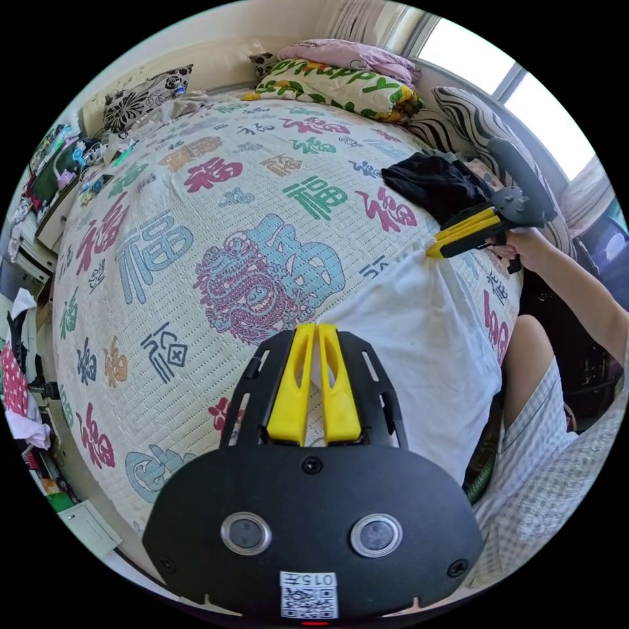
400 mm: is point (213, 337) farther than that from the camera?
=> Nope
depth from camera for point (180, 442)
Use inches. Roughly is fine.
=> Roughly 6 in.
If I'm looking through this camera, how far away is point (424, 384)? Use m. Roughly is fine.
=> It's 0.21 m away.
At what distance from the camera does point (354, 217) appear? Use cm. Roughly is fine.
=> The camera is 25 cm from point (354, 217).
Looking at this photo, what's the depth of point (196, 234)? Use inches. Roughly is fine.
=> I'd estimate 8 in.
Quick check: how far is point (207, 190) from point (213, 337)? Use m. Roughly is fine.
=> The distance is about 0.25 m.
